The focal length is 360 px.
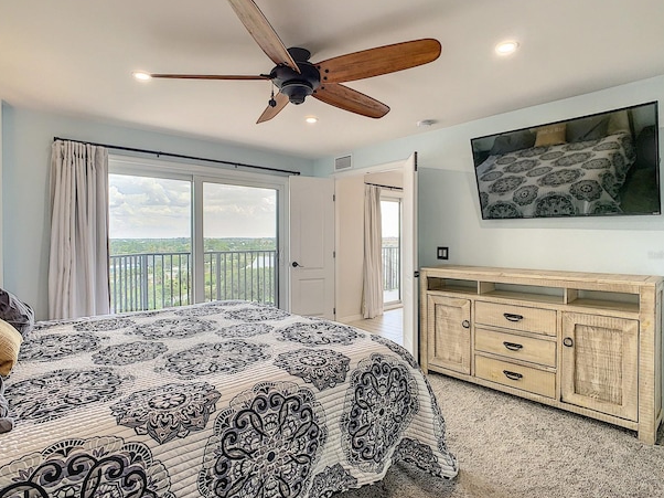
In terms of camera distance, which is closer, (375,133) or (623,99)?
(623,99)

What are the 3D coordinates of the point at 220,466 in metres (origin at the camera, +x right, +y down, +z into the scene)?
(-0.37, 0.72, 1.20)

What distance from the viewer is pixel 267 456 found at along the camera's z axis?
1.31 m

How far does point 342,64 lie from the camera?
1811mm

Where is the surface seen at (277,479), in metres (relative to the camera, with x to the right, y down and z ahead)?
(-0.20, 0.86, 1.34)

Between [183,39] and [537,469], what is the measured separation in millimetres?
3089

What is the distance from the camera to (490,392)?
2.98 metres

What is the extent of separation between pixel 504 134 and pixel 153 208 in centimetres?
365

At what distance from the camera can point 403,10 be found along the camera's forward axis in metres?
1.78

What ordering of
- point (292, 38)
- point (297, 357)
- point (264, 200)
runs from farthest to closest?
1. point (264, 200)
2. point (292, 38)
3. point (297, 357)

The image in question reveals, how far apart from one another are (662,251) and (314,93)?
2.61m

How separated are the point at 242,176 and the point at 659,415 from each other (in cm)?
448

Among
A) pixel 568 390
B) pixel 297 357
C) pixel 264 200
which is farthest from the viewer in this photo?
pixel 264 200

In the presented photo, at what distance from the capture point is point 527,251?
321cm

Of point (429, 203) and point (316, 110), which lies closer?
point (316, 110)

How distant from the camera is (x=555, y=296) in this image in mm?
2949

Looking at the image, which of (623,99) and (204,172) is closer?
(623,99)

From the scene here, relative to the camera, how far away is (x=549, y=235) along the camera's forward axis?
3062 millimetres

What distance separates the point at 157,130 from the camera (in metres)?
3.82

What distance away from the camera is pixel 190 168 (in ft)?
13.6

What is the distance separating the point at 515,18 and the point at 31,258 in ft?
13.5

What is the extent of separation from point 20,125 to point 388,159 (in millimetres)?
3546

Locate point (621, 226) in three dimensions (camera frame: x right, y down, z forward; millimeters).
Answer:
(2171, -165, 2684)
